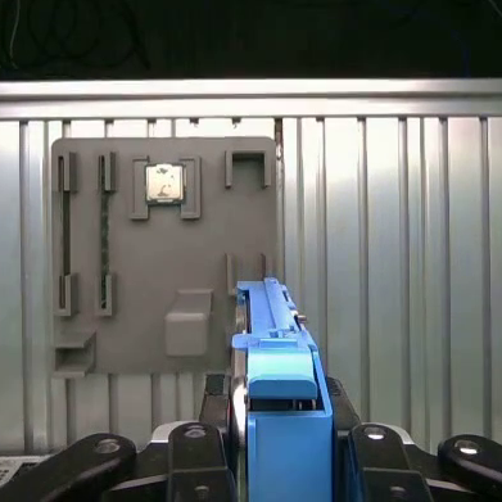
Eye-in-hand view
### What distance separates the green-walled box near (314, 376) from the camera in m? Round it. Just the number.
can't see any green-walled box

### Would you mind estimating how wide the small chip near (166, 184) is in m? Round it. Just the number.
0.03

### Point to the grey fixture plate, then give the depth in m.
(162, 258), 0.47 m

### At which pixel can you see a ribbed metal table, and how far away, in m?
(476, 271), 0.49 m

